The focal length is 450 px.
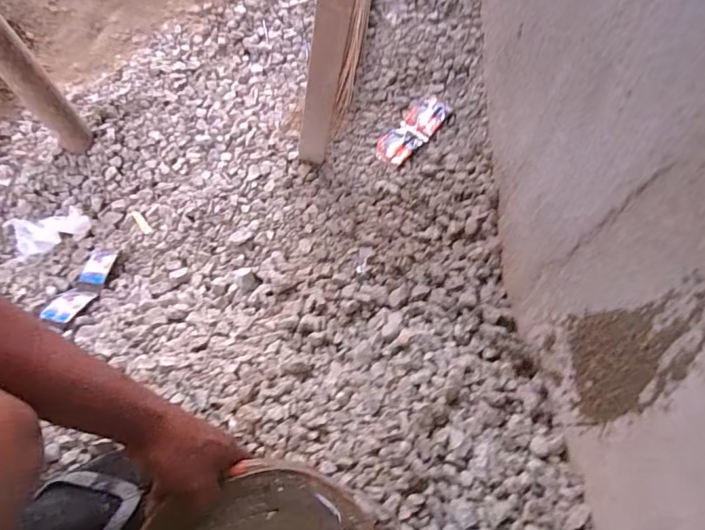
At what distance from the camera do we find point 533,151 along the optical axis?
0.799 m

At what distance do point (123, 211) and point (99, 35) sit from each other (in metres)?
0.668

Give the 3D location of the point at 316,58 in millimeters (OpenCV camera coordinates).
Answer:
(-72, -415, 900)

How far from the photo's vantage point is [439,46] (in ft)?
4.215

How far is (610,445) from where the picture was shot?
522mm

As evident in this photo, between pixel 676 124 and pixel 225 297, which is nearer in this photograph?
pixel 676 124

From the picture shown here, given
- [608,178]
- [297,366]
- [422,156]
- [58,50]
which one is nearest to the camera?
[608,178]

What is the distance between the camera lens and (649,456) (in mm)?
455

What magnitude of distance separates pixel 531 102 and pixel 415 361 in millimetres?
536

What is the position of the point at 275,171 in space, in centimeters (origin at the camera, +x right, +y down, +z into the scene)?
(-19.0, -23.0, 110.0)

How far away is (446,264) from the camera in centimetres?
94.7

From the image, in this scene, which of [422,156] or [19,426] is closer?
[19,426]

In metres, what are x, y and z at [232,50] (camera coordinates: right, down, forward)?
(-0.360, -0.647, 1.345)

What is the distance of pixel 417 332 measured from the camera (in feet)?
2.630

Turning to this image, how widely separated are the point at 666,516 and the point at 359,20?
4.232ft

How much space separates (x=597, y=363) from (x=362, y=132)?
0.831m

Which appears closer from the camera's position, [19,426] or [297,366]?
[19,426]

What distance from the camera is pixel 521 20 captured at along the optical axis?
0.911 meters

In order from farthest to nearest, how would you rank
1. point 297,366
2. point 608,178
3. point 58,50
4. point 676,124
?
1. point 58,50
2. point 297,366
3. point 608,178
4. point 676,124

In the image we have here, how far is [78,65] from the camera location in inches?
50.17

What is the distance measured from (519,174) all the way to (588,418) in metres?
0.473

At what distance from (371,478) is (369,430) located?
6.4 centimetres

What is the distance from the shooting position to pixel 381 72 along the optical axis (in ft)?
4.230
